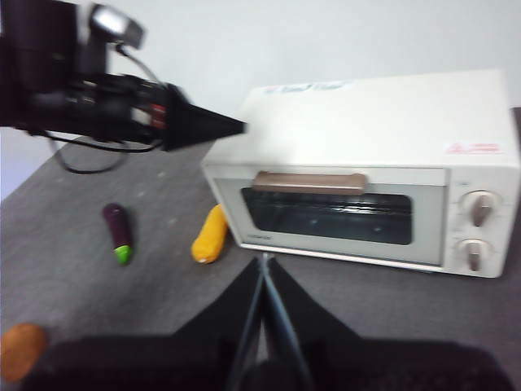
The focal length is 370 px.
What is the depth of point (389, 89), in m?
0.500
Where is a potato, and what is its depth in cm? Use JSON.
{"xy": [22, 351], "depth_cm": 50.6}
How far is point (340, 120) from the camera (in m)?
0.471
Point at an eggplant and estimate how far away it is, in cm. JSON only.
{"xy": [119, 230], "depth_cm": 69.3}
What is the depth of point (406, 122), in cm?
43.4
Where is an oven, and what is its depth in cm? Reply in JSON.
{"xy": [366, 175], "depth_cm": 40.7}
